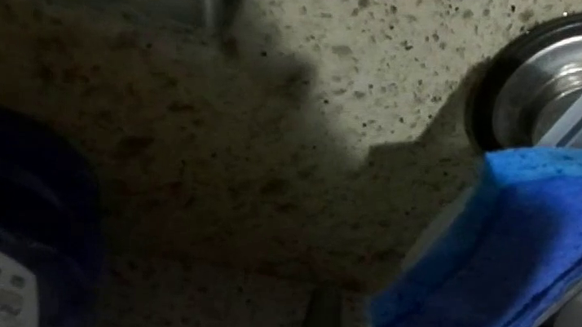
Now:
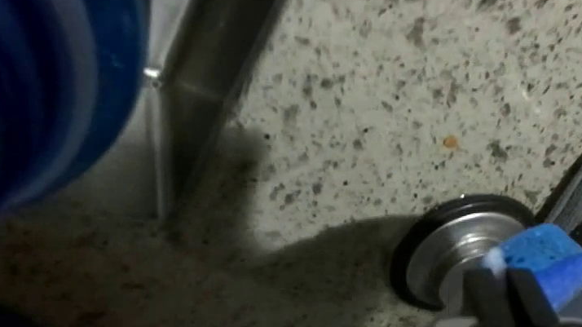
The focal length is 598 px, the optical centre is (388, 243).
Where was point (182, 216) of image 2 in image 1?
[236, 15]
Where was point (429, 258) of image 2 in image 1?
[519, 95]
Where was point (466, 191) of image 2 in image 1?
[574, 7]
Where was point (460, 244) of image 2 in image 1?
[560, 75]
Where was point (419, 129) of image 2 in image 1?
out of view
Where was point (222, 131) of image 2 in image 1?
out of view
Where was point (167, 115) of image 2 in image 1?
out of view
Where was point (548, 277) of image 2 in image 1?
moved
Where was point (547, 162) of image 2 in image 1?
out of view
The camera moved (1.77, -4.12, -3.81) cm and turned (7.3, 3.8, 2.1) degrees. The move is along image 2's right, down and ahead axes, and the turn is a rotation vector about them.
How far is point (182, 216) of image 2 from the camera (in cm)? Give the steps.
In image 1: (236, 15)
Lens distortion: small
Without the rotation = (236, 15) rotated by (-7.3, -3.8, -2.1) degrees = (193, 101)
Parallax in y = 101 - 216 = -115 px
Pixels from centre = 101 - 243 = -142 px
Depth = (focal length * move down - pixels from centre * move ahead) / parallax = (598 * (-4.12) - (-142) * (-3.81)) / (-115) = (-2463.76 - 541.02) / (-115) = -3004.78 / (-115) = 26.1 cm
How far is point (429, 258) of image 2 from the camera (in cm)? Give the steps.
In image 1: (519, 95)
Lens distortion: small
Without the rotation = (519, 95) rotated by (-7.3, -3.8, -2.1) degrees = (471, 171)
Parallax in y = 171 - 258 = -87 px
Pixels from centre = 171 - 243 = -72 px
Depth = (focal length * move down - pixels from centre * move ahead) / parallax = (598 * (-4.12) - (-72) * (-3.81)) / (-87) = (-2463.76 - 274.32) / (-87) = -2738.08 / (-87) = 31.5 cm
